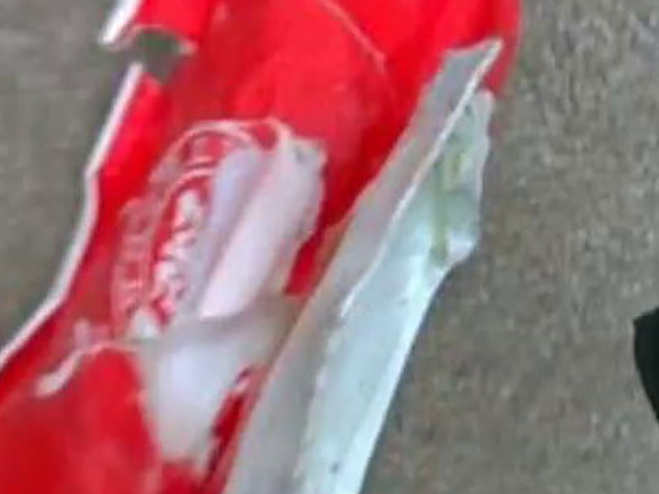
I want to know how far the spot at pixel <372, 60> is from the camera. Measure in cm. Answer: Roughly 14.9 cm from the viewpoint.
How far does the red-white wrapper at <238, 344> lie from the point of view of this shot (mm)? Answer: It's 134 mm away.
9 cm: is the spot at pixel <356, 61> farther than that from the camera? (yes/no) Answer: yes
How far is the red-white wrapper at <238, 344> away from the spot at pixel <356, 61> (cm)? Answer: Roughly 4.6 cm.
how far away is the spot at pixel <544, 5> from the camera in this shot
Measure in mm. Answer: It's 193 mm away.
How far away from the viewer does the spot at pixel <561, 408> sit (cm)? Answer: It's about 19.0 cm away.
